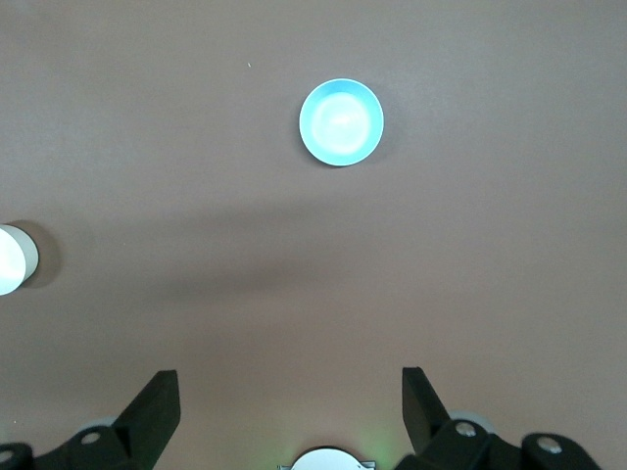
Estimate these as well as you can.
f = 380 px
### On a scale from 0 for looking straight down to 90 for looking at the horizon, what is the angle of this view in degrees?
13

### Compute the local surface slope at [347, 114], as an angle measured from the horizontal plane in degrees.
1

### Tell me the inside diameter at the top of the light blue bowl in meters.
0.112

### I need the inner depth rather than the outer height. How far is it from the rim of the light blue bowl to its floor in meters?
0.022

